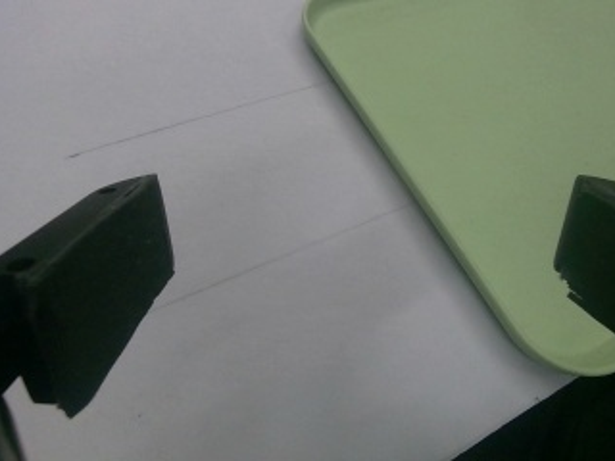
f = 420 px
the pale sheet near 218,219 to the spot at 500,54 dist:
8.1 inches.
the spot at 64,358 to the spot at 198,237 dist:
5.5 inches.
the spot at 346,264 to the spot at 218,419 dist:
3.4 inches.
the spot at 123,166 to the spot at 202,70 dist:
3.0 inches.
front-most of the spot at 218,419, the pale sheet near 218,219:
The spot at 218,419.
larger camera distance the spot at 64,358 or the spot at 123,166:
The spot at 123,166.
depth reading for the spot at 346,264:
7.9 inches.
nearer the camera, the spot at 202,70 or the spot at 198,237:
The spot at 198,237.
